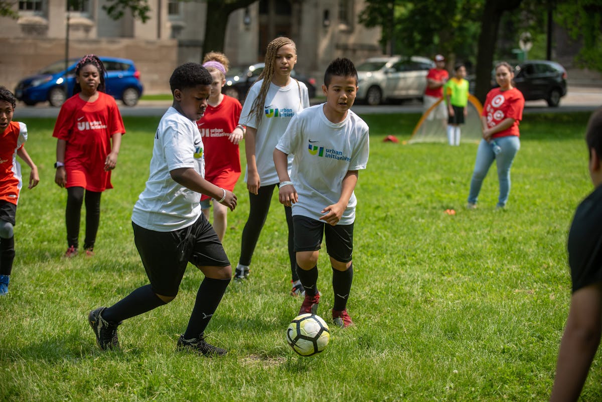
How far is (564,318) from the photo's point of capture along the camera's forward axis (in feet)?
17.2

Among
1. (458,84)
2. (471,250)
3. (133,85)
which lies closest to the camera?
(471,250)

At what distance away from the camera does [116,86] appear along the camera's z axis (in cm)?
2817

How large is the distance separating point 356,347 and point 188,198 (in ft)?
5.00

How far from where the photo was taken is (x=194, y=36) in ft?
128

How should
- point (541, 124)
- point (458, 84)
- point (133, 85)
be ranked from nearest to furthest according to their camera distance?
point (458, 84) < point (541, 124) < point (133, 85)

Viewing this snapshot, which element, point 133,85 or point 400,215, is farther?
point 133,85

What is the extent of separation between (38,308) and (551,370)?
12.6ft

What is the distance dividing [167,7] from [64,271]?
35014mm

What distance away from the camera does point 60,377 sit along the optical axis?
420 cm

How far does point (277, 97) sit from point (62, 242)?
11.5 feet

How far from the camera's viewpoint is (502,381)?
4.19 meters

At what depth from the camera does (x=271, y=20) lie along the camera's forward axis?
41969mm

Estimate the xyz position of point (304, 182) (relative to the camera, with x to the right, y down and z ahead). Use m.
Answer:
(0.02, -0.13, 4.99)

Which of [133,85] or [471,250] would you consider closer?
[471,250]

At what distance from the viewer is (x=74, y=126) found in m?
6.93

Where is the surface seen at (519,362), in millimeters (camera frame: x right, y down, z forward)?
(1415, 1046, 4457)

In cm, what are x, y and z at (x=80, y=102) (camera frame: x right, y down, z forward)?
(-222, -99, 691)

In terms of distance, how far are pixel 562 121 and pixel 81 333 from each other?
2182 centimetres

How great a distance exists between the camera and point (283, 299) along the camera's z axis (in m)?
5.80

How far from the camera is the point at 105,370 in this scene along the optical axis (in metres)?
4.28

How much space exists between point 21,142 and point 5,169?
0.27m

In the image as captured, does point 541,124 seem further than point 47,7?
No
